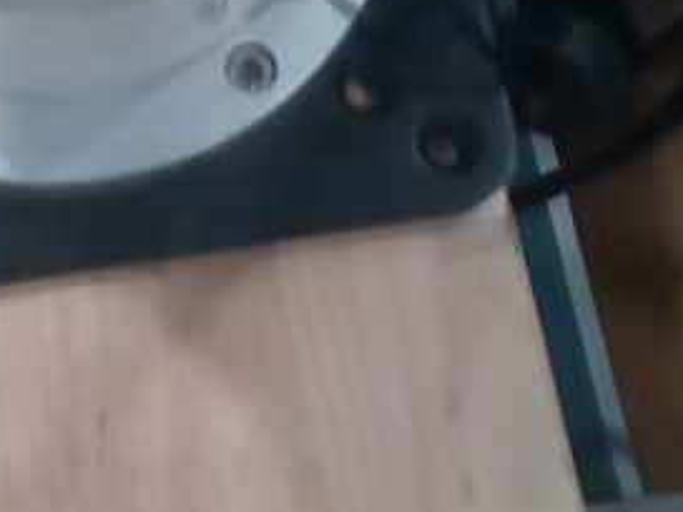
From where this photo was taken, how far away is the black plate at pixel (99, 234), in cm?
25.7 cm.

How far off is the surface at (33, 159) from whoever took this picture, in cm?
24.6 cm.

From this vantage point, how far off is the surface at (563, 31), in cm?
27.6 cm.

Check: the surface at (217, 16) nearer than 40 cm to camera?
Yes.

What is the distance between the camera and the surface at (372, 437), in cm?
26.5 cm.

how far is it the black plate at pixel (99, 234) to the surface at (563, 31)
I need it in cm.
8.9 cm.

